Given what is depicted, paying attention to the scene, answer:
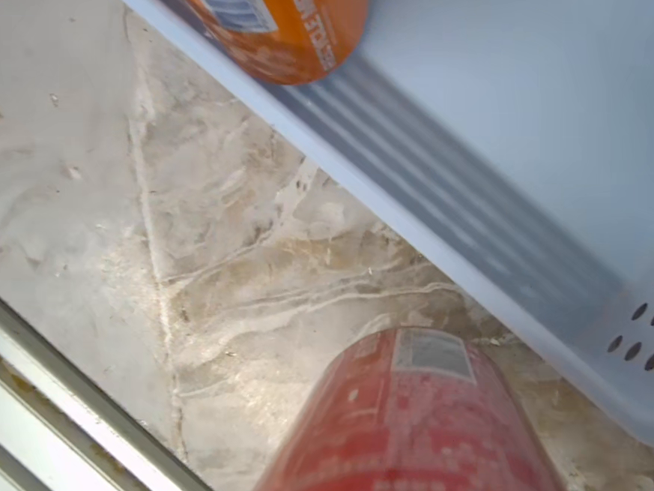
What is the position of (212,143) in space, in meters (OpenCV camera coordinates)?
(-0.047, -0.040, 0.237)

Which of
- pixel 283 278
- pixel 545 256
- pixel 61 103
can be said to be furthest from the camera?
pixel 61 103

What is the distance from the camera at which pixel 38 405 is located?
0.25 m

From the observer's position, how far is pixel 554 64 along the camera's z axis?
20.7 cm

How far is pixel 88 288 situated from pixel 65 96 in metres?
0.08

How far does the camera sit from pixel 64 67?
0.826 ft

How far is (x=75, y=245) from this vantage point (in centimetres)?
24.7

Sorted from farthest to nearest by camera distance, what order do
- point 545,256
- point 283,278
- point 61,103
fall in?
point 61,103 > point 283,278 > point 545,256

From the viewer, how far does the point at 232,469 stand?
0.23 meters

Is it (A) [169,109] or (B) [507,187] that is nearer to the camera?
(B) [507,187]

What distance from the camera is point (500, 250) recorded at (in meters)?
0.21

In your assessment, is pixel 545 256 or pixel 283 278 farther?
pixel 283 278

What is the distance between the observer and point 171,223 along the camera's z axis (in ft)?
0.78

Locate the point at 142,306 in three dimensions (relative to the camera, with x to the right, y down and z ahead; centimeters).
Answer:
(-7.9, 2.7, 23.9)

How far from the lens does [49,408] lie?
9.84 inches

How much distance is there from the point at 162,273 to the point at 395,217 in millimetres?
138

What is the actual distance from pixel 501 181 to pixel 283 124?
0.359 feet

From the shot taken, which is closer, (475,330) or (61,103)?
(475,330)

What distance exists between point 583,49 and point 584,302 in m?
0.10

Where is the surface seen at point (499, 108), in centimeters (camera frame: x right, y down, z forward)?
(7.4, -5.4, 21.2)

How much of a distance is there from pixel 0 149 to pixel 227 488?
17.3cm

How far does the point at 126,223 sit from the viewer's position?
0.24m

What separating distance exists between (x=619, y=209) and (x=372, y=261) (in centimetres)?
10.7
